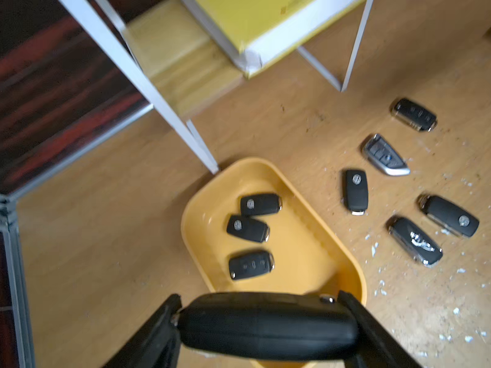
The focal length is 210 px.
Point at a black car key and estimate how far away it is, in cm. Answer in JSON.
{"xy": [458, 221], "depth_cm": 28.9}
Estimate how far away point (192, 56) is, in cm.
25.9
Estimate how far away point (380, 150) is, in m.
0.34
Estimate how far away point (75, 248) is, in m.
0.39
